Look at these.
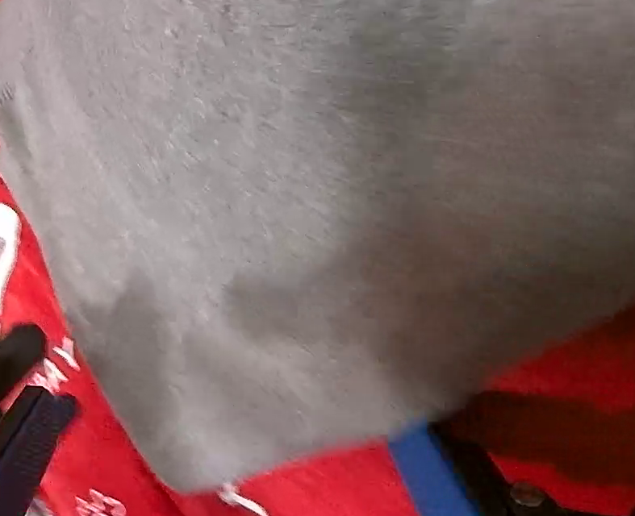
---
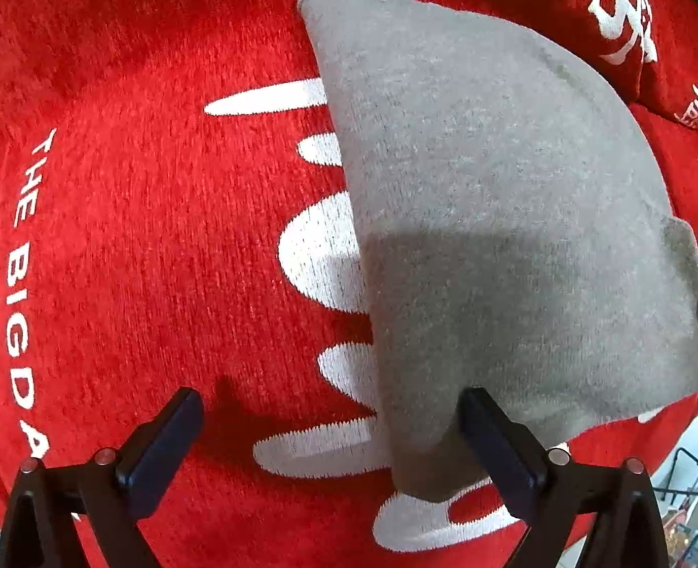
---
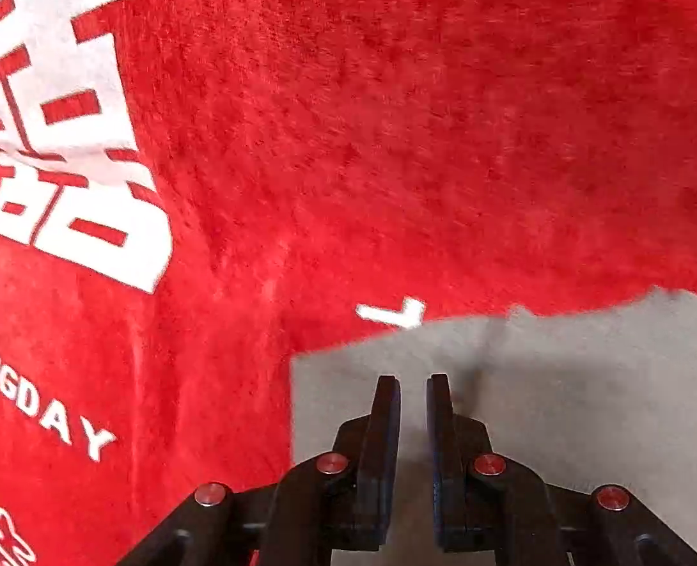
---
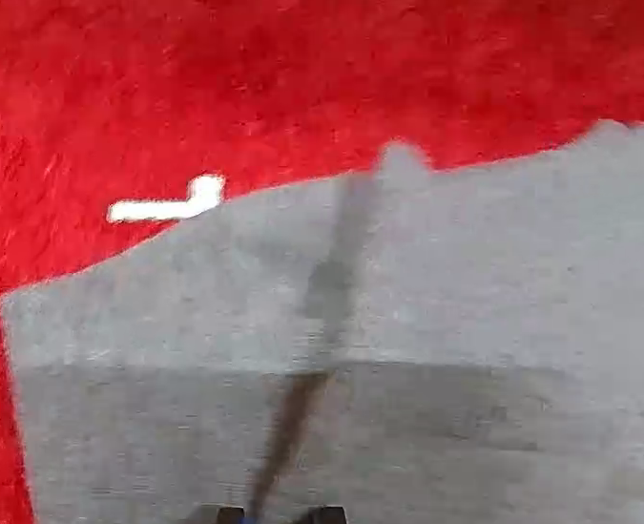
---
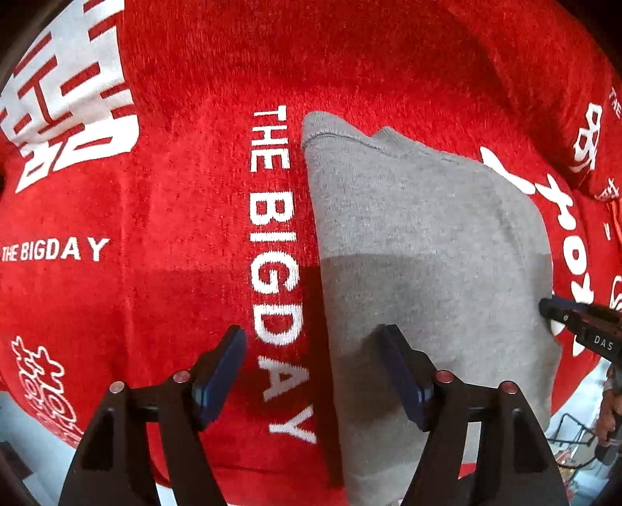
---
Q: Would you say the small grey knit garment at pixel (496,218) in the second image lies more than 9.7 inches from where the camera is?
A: no
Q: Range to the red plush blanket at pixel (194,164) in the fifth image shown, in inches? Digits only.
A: 7.5
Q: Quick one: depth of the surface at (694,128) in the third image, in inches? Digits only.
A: 3.8
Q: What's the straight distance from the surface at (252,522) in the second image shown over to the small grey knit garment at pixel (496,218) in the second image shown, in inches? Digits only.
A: 7.2
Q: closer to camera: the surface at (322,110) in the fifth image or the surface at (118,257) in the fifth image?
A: surface at (118,257) in the fifth image
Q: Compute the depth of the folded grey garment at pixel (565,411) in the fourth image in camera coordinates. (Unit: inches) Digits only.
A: 5.2
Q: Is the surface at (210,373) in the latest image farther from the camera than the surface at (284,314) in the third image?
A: no
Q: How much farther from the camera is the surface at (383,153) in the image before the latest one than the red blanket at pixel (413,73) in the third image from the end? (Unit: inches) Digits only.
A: 1.6
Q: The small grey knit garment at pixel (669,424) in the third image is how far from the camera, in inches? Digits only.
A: 5.5
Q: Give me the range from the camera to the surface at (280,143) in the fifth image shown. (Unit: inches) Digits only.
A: 7.6
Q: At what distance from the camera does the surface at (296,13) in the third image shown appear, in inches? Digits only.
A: 5.4
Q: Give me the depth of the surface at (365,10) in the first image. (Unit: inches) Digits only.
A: 3.1
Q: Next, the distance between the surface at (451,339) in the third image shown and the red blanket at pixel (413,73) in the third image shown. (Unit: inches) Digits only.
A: 4.8
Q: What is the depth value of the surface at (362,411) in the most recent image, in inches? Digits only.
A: 4.3
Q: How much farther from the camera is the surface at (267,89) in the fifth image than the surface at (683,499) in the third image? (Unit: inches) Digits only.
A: 3.1
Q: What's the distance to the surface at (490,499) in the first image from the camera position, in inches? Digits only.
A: 3.1
